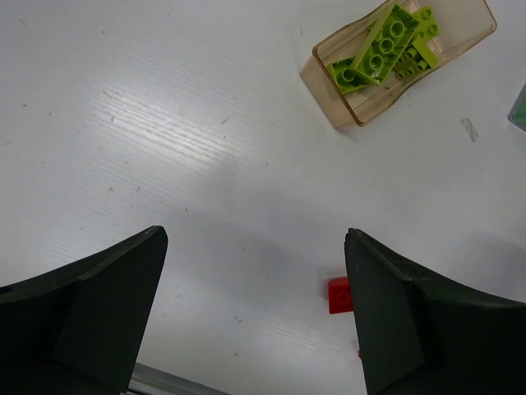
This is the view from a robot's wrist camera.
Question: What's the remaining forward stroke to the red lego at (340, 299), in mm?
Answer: About 54 mm along the axis.

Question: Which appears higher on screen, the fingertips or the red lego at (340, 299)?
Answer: In the image, the fingertips appear higher than the red lego at (340, 299).

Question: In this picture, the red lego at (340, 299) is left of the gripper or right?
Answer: Should be right.

